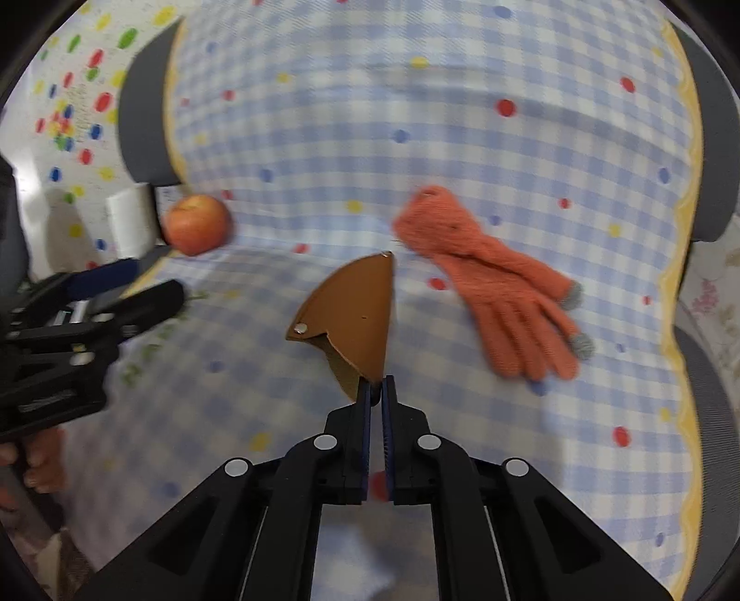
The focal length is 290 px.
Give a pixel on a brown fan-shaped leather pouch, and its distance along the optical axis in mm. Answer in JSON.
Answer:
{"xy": [352, 315], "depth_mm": 152}

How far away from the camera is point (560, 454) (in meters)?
0.117

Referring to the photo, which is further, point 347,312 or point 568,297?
point 568,297

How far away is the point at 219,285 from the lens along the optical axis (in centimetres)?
22.8

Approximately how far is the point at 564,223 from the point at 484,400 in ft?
0.547

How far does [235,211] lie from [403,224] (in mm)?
211

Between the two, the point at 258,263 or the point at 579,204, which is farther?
the point at 258,263

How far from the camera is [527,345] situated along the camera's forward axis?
0.159 metres

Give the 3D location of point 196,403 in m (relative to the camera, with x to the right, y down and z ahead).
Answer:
(-0.105, 0.052, 0.140)

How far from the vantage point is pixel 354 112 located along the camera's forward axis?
18.5cm

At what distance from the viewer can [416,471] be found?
0.068m

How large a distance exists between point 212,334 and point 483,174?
9.46 inches

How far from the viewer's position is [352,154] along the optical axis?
0.691ft

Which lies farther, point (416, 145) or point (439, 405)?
point (416, 145)

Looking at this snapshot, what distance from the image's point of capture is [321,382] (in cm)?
15.2

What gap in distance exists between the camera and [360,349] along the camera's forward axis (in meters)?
0.132

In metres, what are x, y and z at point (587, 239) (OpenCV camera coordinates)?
(0.184, -0.066, 0.188)

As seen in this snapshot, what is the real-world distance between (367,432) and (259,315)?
0.142 metres

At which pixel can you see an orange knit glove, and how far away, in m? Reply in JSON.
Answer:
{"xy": [490, 287], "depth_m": 0.195}
